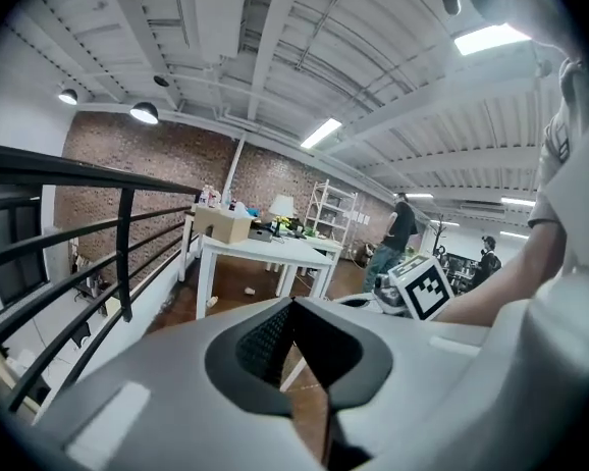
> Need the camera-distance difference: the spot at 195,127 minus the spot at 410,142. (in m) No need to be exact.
0.4 m
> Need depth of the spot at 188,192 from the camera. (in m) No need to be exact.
1.3 m
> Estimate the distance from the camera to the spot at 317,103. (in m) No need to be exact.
2.1 m
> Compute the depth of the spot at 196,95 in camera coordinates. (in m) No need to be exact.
2.2 m
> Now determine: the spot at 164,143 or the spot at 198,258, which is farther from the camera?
the spot at 164,143
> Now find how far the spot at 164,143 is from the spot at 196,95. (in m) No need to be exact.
1.3 m
